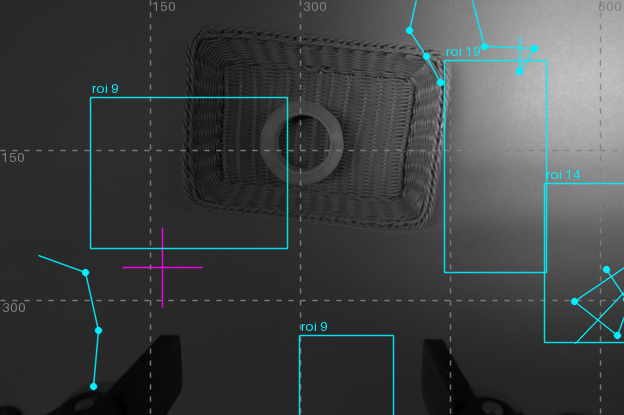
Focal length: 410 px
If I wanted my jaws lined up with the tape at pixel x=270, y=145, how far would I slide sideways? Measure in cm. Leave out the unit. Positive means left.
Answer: 6.9
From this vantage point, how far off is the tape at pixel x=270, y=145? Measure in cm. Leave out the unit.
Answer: 56.1
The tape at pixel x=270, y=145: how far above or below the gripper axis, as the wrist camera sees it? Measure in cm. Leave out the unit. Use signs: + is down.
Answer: -11.0
